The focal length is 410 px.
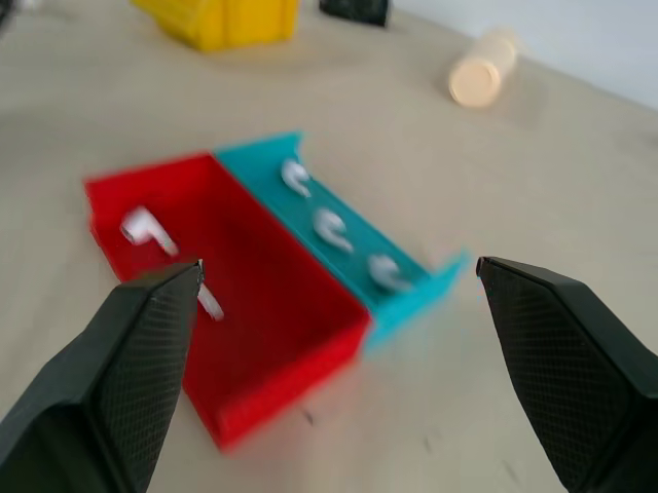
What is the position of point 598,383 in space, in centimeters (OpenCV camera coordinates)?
(4.2, 2.1, 6.2)

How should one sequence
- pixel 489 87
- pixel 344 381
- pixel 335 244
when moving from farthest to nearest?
pixel 489 87
pixel 335 244
pixel 344 381

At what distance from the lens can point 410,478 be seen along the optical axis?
0.533ft

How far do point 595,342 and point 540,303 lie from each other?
0.01m

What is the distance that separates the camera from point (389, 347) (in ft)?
0.67

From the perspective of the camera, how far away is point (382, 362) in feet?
0.65

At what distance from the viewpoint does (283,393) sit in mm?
166

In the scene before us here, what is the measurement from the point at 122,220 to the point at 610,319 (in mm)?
245

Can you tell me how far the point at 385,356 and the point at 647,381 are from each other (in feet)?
0.48

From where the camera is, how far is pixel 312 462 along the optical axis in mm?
163

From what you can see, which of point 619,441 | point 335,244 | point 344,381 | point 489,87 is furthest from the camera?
point 489,87

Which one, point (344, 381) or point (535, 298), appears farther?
point (344, 381)

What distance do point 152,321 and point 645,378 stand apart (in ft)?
0.26

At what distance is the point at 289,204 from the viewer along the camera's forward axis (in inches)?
11.24

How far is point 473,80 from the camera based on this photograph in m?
0.46

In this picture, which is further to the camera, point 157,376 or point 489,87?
point 489,87

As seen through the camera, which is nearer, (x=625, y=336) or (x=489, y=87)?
(x=625, y=336)

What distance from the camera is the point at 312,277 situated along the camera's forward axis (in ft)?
0.67

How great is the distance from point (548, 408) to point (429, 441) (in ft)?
0.37

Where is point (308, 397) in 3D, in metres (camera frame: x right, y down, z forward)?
(-0.006, 0.068, 0.182)

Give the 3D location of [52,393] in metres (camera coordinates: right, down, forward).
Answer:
(-0.038, 0.021, 0.056)

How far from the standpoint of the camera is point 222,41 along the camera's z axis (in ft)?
1.55

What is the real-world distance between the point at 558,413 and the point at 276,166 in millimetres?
260
